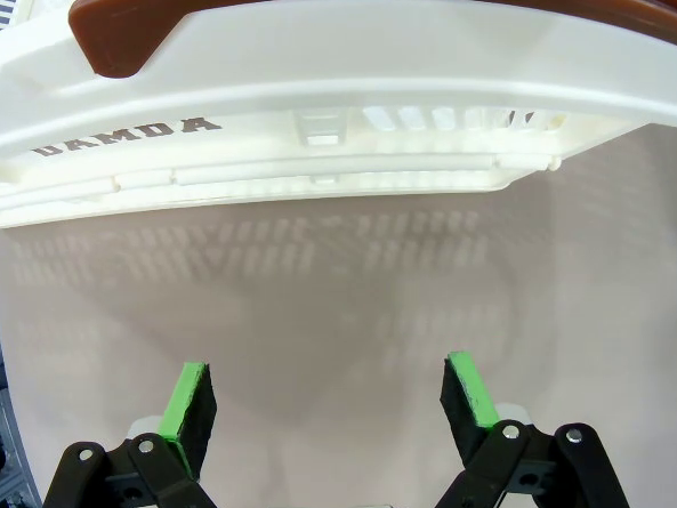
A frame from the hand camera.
Input: Tell me which of the spot at (528, 155) and the spot at (8, 378) is more distant from the lens.
Output: The spot at (8, 378).
Input: what depth is the spot at (574, 333) at
Output: Roughly 24.9 cm.
Input: Compared with the spot at (6, 363), is the spot at (98, 469) closer to the camera? Return a boolean.
Output: True
Input: At what distance from the camera does the spot at (169, 94) appear?
Output: Roughly 7.7 cm.
Input: Tell me the distance from the camera to the spot at (199, 434).
Output: Roughly 11.3 cm.
Input: How far does the spot at (169, 94) sit from the spot at (6, 363)?
Output: Roughly 30.0 cm.
